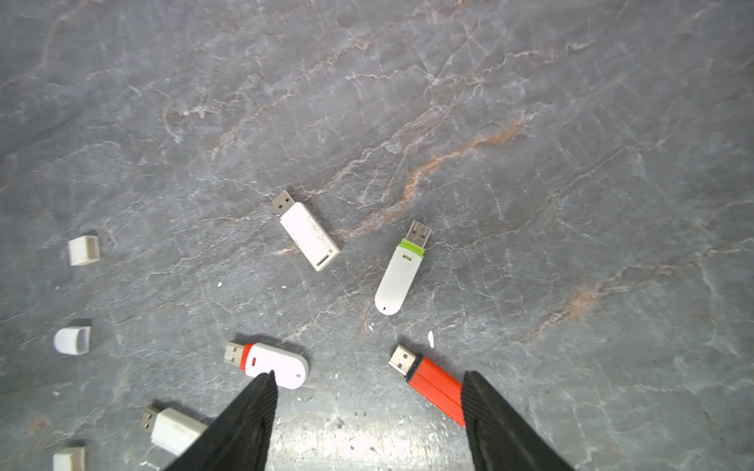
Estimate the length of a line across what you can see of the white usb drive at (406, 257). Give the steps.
Physical size ≈ 5.5 cm
Endpoints: (382, 312), (422, 224)
Size in pixels = √((422 - 382)² + (312 - 224)²) = 97 px
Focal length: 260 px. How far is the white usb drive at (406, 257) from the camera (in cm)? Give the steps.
Depth = focal length · physical size / size in pixels = 260 · 5.5 / 97 = 14.7 cm
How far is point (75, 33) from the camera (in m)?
0.22
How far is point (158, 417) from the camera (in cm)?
17.3
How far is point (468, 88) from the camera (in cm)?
16.6
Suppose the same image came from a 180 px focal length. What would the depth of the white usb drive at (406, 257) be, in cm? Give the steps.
Depth = focal length · physical size / size in pixels = 180 · 5.5 / 97 = 10.2 cm
